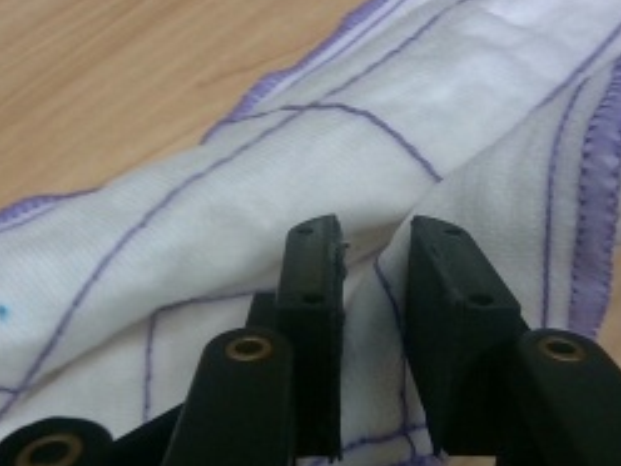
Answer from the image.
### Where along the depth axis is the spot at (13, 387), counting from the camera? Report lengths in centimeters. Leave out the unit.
11.6

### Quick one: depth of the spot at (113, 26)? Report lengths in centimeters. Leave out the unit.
20.4

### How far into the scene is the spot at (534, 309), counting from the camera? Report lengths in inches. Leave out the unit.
3.9

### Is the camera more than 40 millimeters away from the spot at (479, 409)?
Yes

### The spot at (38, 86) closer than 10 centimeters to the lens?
No

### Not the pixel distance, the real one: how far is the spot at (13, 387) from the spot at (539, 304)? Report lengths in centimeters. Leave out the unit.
10.9

